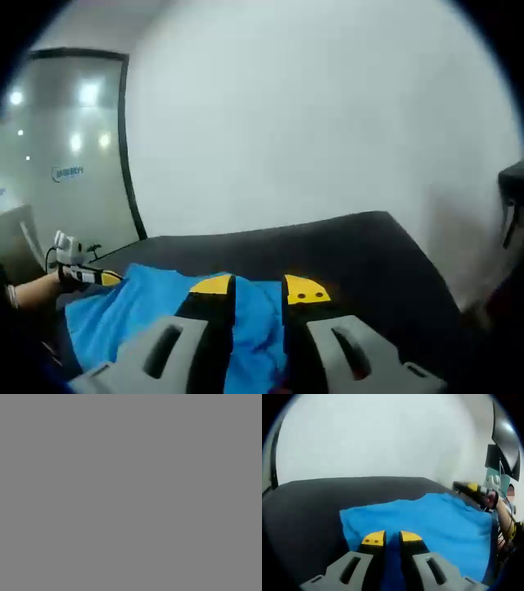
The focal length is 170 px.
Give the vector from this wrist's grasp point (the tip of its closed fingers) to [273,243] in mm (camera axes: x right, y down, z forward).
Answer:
(23, 64, 301)

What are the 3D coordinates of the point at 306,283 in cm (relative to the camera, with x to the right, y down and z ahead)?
(2.8, 5.3, 9.3)

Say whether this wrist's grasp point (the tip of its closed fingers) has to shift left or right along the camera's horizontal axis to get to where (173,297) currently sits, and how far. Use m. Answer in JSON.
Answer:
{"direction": "left", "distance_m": 0.167}

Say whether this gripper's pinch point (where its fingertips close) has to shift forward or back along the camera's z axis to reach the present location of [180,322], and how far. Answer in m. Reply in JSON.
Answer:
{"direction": "back", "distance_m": 0.076}

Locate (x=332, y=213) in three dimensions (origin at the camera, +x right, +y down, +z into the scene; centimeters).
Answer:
(22.3, 5.4, 49.9)

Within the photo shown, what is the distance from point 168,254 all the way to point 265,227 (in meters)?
0.366

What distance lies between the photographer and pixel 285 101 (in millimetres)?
470

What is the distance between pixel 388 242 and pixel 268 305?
239mm

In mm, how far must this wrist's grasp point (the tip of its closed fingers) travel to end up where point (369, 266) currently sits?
184

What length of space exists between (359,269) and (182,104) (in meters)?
0.820

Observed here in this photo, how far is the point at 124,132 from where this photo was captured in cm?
87.2

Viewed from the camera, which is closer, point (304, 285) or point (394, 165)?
point (304, 285)

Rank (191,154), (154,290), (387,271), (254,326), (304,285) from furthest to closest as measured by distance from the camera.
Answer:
(191,154) > (154,290) > (387,271) > (254,326) > (304,285)

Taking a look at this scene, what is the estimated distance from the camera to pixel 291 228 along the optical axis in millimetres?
510

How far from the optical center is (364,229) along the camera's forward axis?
0.339 meters

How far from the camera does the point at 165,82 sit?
651 mm

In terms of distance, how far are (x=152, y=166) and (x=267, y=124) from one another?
0.665m

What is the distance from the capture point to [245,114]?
20.90 inches

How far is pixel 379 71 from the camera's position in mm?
322

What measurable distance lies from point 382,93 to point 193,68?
0.741 m

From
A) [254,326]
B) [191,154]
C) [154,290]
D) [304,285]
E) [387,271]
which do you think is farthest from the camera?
[191,154]

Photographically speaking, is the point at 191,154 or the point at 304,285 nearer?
the point at 304,285

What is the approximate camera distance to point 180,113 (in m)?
0.644

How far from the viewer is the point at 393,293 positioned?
0.137m

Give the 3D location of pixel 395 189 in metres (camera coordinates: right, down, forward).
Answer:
(0.400, -0.020, 0.398)

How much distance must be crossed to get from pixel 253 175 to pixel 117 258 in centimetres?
73.7

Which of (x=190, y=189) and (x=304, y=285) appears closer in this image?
(x=304, y=285)
